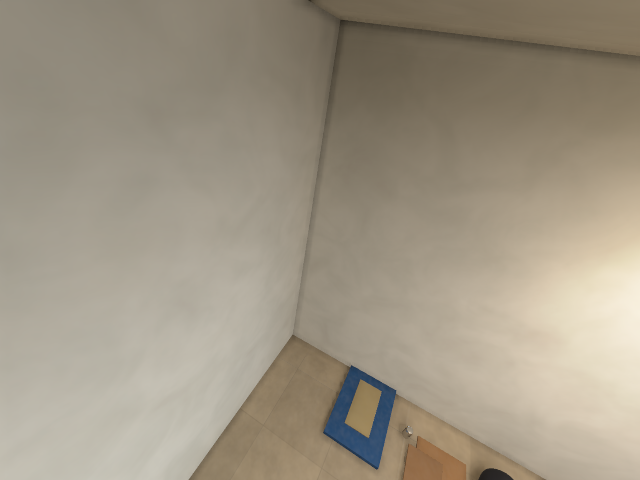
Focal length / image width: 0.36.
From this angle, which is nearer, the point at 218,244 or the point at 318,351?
the point at 218,244

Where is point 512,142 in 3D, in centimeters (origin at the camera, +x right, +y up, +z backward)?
(91.2, 46.2, -117.3)

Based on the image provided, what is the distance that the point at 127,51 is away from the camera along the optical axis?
1.813 feet

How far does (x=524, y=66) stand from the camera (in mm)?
1043

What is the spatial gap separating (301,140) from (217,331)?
1.14 metres

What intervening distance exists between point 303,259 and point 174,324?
123.3cm

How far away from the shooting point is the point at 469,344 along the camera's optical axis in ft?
5.88

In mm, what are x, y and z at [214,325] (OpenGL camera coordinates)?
(-550, -445, -1290)

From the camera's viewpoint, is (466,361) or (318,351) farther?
(318,351)

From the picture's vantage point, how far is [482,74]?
111.3cm

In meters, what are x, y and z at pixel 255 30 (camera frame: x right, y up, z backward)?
(-0.216, 0.703, -0.831)

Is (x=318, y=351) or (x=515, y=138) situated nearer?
(x=515, y=138)

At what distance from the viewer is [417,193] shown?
58.13 inches

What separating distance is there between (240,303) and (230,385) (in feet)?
2.51

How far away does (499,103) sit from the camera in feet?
3.71

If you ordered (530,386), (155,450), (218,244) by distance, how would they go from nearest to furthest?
(218,244) → (155,450) → (530,386)

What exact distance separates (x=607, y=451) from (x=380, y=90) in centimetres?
279.4

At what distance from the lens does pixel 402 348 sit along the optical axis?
2116 mm

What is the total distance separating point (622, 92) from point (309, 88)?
1271 millimetres

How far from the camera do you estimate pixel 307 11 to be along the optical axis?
40.17 inches

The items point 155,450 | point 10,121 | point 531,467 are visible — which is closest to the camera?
point 10,121

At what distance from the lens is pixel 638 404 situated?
145.5 centimetres
